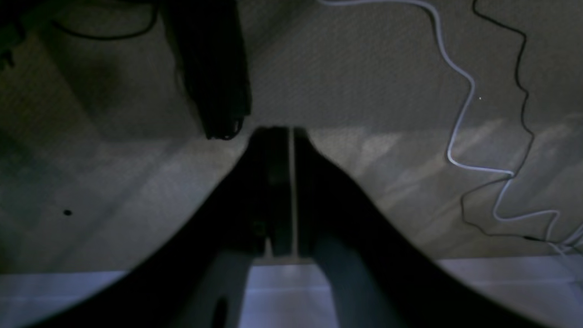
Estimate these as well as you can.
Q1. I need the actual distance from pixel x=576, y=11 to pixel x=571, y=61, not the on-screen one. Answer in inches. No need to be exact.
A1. 4 inches

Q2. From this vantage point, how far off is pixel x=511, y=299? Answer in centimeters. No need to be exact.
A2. 111 centimeters

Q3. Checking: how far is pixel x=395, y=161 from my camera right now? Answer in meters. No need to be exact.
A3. 0.84 meters

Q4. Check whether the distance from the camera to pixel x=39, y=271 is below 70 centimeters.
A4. No

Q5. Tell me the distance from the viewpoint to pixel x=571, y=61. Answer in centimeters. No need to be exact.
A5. 66 centimeters

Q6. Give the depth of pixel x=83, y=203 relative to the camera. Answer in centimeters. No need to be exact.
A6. 90 centimeters

